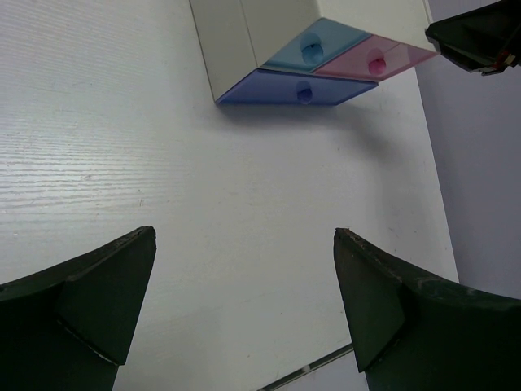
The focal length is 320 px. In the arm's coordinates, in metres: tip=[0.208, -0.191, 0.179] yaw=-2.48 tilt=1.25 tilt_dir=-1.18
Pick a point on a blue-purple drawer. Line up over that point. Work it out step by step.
Blue-purple drawer: pixel (264, 87)
Where the gripper would land: (125, 257)
Gap right in the image ≈ 0.113 m
Gap up in the image ≈ 0.189 m
Image right, in the arm's axes = (cos(yaw), sin(yaw)) = (cos(-2.48), sin(-2.48)) = (-0.789, -0.614)
Image up, in the arm's axes = (-sin(yaw), cos(yaw)) = (0.614, -0.789)
Move = gap right × image right + gap up × image up = 0.113 × (-0.789, -0.614) + 0.189 × (0.614, -0.789) = (0.027, -0.219) m
Target = tip + move = (0.208, -0.191) + (0.027, -0.219) = (0.235, -0.410) m
Distance to move = √(0.027² + (-0.219)²) = 0.221 m
Lined up before moving (within 0.02 m)? 0.221 ≥ 0.02, so no
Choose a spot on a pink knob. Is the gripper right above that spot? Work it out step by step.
Pink knob: pixel (377, 65)
Where the gripper would land: (125, 257)
Gap right in the image ≈ 0.211 m
Gap up in the image ≈ 0.217 m
Image right, in the arm's axes = (cos(yaw), sin(yaw)) = (cos(-2.48), sin(-2.48)) = (-0.789, -0.614)
Image up, in the arm's axes = (-sin(yaw), cos(yaw)) = (0.614, -0.789)
Move = gap right × image right + gap up × image up = 0.211 × (-0.789, -0.614) + 0.217 × (0.614, -0.789) = (-0.033, -0.301) m
Target = tip + move = (0.208, -0.191) + (-0.033, -0.301) = (0.175, -0.492) m
Distance to move = √((-0.033)² + (-0.301)²) = 0.303 m
Lined up (within 0.02 m)? 0.303 ≥ 0.02, so no
